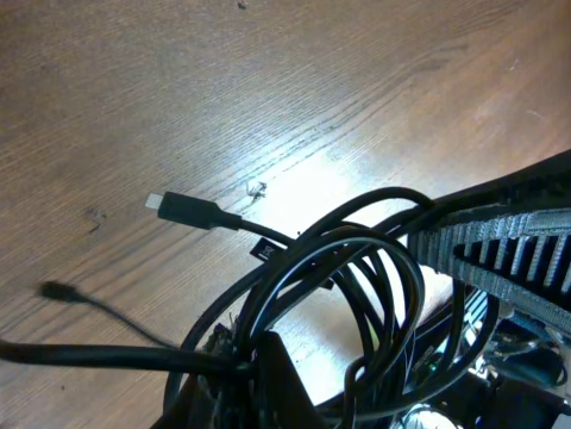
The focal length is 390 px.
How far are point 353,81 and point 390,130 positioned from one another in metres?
0.071

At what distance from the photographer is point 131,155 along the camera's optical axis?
0.740 ft

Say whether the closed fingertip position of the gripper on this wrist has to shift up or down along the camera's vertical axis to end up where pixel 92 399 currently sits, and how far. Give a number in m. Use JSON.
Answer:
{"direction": "down", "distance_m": 0.091}

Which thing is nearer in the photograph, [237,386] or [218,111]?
[237,386]

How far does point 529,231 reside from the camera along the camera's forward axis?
119mm

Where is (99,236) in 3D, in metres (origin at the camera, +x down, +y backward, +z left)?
(0.013, -0.225, 0.113)

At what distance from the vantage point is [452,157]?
46.8cm

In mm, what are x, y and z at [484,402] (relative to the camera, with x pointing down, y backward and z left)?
(200, -430, -212)

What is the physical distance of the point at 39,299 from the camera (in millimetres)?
211

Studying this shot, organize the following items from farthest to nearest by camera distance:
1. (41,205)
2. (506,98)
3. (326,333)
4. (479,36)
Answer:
(506,98) → (479,36) → (326,333) → (41,205)

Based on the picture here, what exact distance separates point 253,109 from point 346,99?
0.096m

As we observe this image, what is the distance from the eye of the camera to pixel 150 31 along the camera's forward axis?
21.5 cm

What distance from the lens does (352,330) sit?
1.398 ft

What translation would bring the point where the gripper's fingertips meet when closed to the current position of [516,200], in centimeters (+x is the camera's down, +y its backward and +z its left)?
(-3.8, -2.7, -7.8)

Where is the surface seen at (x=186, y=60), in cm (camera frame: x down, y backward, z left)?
(-9.5, -23.3, 6.2)

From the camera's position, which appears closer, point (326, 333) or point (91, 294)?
point (91, 294)

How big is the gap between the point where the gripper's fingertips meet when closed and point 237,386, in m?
0.022

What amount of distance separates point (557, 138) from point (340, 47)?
52.8cm

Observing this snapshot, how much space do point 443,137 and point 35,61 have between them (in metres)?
0.397

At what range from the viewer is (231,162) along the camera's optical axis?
0.897 ft

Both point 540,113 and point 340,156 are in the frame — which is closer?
point 340,156

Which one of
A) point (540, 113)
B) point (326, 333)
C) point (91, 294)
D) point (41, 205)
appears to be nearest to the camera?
point (41, 205)

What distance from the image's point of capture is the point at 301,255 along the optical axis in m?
0.103

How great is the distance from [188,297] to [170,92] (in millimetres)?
143

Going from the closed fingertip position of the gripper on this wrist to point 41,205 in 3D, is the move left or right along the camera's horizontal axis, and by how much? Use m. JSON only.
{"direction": "left", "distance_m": 0.125}

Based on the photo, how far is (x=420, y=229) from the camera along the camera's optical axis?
0.460 ft

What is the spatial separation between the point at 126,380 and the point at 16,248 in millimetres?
123
